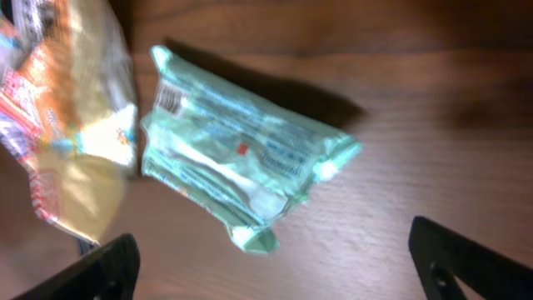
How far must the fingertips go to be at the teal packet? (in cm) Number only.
4.9

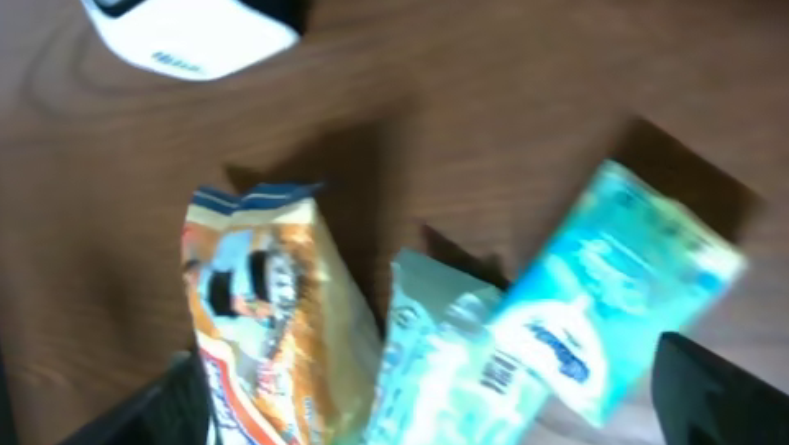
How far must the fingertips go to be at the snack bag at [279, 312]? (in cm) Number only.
12.5

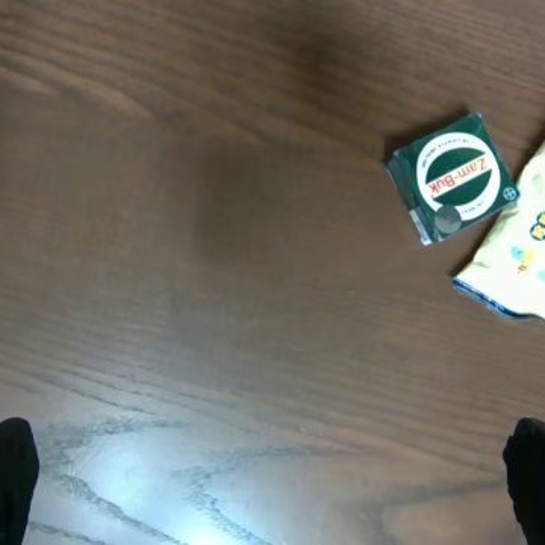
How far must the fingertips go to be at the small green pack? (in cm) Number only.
25.8

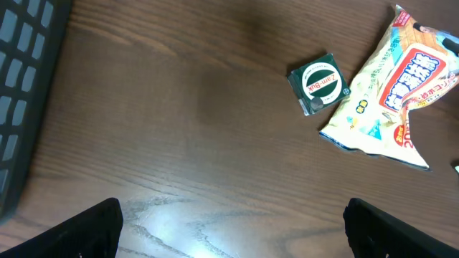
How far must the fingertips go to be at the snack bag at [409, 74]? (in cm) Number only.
31.3

